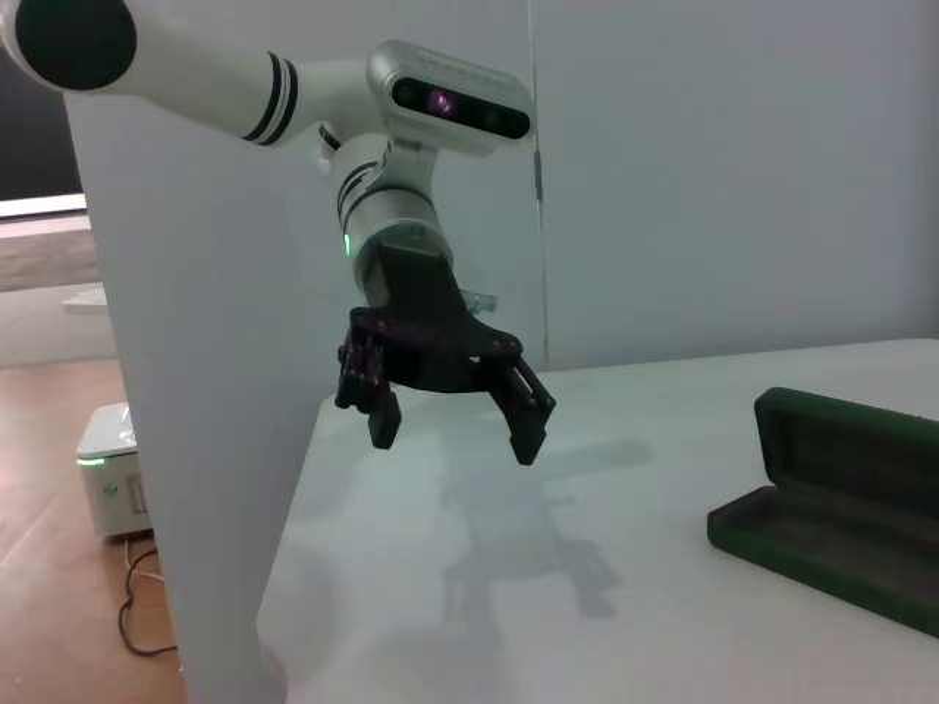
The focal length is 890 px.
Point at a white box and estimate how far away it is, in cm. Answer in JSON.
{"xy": [116, 470], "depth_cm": 198.7}
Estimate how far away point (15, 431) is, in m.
2.637
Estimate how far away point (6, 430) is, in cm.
265.1
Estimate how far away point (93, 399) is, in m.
2.879
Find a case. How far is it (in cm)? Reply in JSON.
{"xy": [844, 500], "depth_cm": 52.3}
